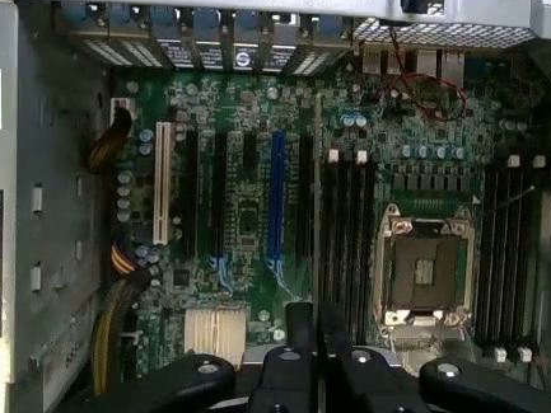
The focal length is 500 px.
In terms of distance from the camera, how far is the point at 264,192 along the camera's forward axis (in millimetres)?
368

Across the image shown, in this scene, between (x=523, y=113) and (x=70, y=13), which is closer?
(x=70, y=13)

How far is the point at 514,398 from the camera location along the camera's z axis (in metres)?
0.093

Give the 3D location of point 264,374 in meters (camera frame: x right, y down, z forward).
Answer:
(-0.002, 0.034, 0.103)

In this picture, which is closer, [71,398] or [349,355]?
[349,355]

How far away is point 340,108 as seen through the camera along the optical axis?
36.6 centimetres

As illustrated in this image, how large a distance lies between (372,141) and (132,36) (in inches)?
7.60

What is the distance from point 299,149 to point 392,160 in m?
0.071

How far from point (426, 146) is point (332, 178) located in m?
0.076

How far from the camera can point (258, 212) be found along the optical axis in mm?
368

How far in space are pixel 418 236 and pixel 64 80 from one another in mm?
267

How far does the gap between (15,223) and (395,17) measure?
0.188 metres

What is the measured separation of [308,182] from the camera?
1.210ft

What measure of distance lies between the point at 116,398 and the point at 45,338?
0.193 meters

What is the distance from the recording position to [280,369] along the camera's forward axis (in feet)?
0.345

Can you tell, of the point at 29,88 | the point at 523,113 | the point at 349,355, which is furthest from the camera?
the point at 523,113

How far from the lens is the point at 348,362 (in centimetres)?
10.9

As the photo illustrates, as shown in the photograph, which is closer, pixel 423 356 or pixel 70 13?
pixel 70 13

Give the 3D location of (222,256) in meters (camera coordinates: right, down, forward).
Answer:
(-0.038, 0.035, 0.361)

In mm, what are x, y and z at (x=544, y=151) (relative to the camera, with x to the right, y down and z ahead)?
(204, -42, 377)

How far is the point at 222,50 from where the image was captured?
0.919 ft

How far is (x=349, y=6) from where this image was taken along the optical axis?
212mm

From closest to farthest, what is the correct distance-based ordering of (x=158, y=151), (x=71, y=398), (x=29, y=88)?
(x=29, y=88) → (x=71, y=398) → (x=158, y=151)
